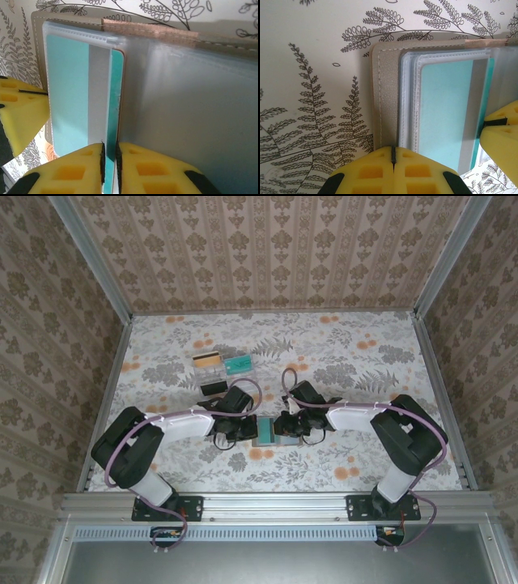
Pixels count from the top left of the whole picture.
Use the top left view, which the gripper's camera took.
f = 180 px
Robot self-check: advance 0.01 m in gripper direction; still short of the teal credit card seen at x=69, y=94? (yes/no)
Yes
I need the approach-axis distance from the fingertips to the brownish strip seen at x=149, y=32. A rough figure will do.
0.01 m in the pointing direction.
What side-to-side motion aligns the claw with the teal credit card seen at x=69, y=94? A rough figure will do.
Looks like 0.02 m left.
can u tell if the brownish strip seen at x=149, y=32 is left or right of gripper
Should be right.
